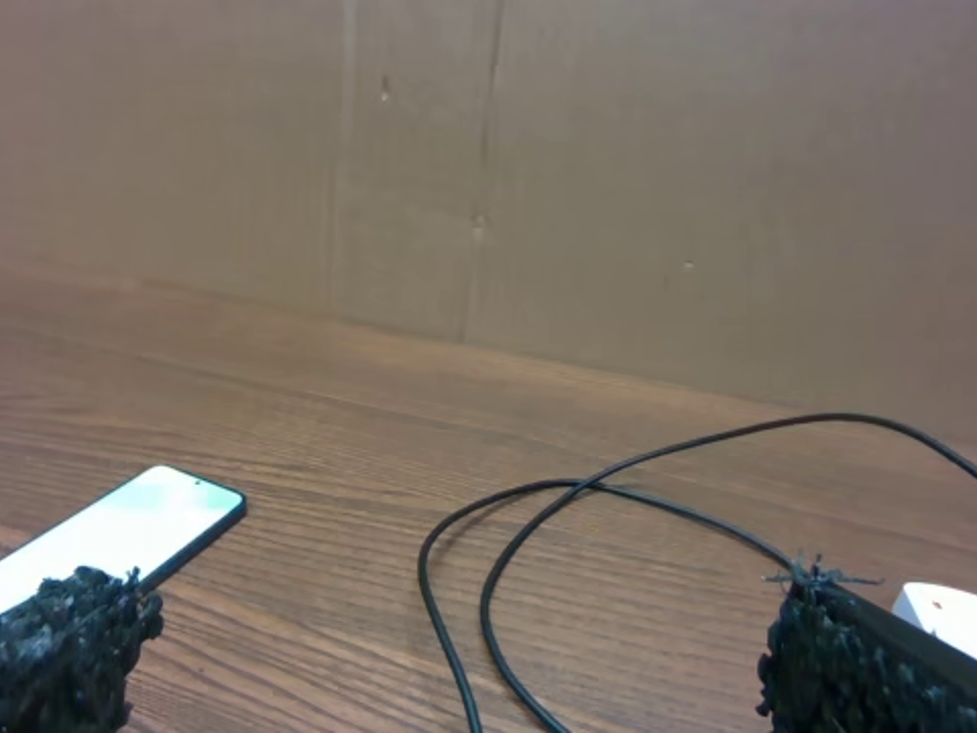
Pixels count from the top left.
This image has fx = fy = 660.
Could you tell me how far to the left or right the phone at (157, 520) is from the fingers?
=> 0.173 metres to the left, more or less.
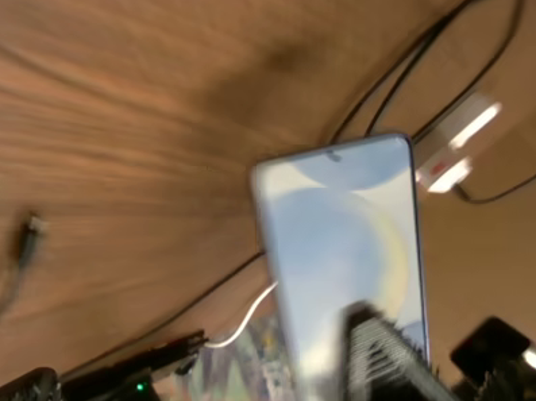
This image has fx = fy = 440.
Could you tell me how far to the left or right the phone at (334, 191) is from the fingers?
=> 0.025 metres to the right, more or less.
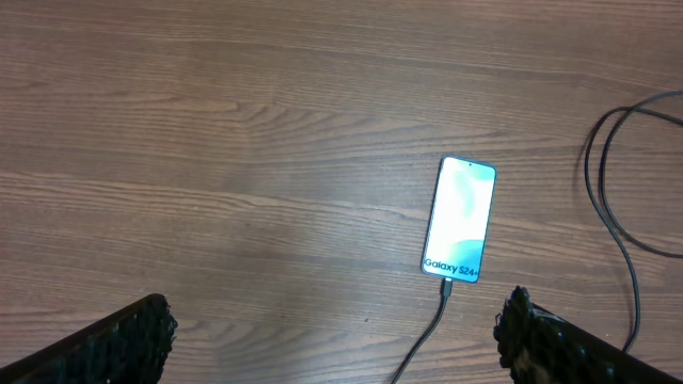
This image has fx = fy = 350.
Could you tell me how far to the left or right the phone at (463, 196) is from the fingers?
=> 0.160 metres to the right, more or less.
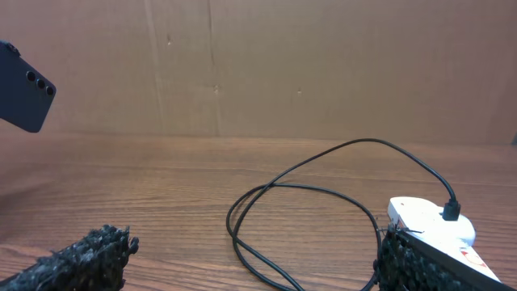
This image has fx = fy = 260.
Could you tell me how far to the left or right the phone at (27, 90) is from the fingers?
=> 0.291 metres to the left, more or less.
